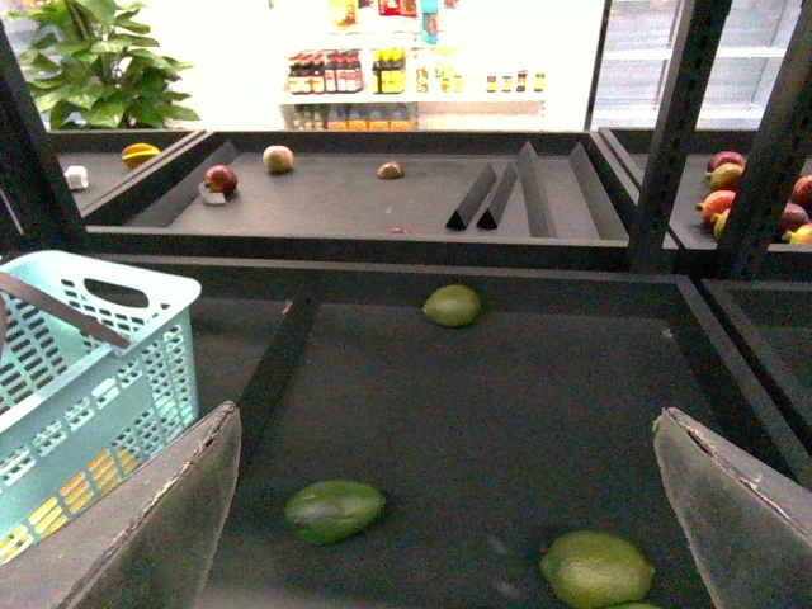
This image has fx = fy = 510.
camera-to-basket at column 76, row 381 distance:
391 mm
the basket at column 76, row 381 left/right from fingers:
left: 266 mm
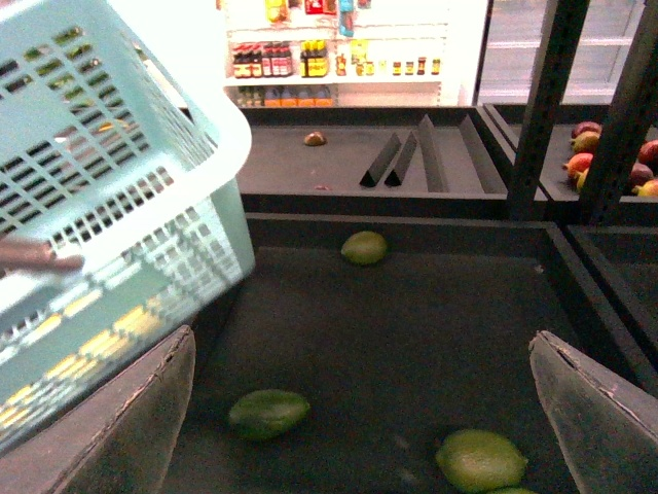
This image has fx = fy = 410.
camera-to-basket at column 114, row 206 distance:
454 mm
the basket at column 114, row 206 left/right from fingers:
left: 249 mm
